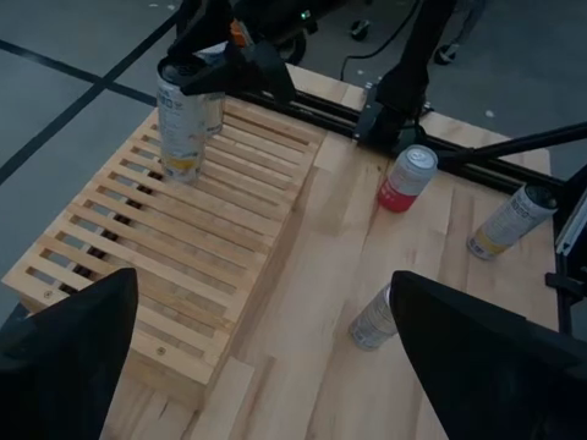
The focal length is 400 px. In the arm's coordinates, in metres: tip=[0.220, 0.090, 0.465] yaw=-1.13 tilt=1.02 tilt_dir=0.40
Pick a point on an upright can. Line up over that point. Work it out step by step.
Upright can: pixel (186, 116)
Spot straight below the gripper: below the picture
Error right in the picture ≈ -0.055 m
Error up in the picture ≈ 0.314 m
Picture right, in the arm's axes = (cos(yaw), sin(yaw)) = (cos(-1.13), sin(-1.13)) = (0.427, -0.904)
Picture up, in the arm's axes = (-sin(yaw), cos(yaw)) = (0.904, 0.427)
Move = error right × picture right + error up × picture up = -0.055 × (0.427, -0.904) + 0.314 × (0.904, 0.427) = (0.260, 0.184) m
New position = tip + move = (0.220, 0.090) + (0.260, 0.184) = (0.480, 0.274) m
Distance to move = √(0.260² + 0.184²) = 0.319 m
Lined up before moving (within 0.02 m)? 0.319 ≥ 0.02, so no
